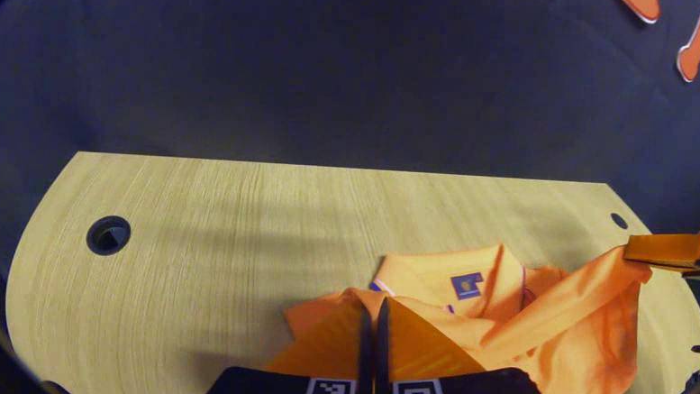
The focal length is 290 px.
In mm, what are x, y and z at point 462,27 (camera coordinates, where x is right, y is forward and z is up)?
(106, 216, 184)

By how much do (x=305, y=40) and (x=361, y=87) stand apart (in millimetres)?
78

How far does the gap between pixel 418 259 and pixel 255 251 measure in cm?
15.5

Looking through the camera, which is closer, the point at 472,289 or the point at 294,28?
the point at 294,28

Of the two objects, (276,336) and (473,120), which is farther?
(473,120)

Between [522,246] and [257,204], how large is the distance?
1.040 feet

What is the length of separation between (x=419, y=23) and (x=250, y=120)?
0.657 ft

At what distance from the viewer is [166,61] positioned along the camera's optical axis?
0.20m

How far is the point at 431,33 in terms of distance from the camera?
22.1 cm

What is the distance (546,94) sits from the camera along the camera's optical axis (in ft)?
0.95

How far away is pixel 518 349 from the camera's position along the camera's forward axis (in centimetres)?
18.0

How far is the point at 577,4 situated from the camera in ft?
0.58

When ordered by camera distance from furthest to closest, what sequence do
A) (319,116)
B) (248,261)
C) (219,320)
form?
(319,116) > (248,261) > (219,320)

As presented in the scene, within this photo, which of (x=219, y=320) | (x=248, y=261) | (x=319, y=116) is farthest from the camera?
(x=319, y=116)

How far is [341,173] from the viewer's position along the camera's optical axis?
349mm

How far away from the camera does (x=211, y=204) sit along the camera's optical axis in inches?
11.09

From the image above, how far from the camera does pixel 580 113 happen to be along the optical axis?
32.0cm

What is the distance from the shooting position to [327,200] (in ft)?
1.04

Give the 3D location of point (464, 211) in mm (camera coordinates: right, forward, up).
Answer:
(143, 342, -22)

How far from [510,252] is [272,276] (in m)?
0.25

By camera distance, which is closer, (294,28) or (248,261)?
(294,28)

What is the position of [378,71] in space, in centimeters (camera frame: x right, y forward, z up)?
(2.6, 25.0, 13.5)

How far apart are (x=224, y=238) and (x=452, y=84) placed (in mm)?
291
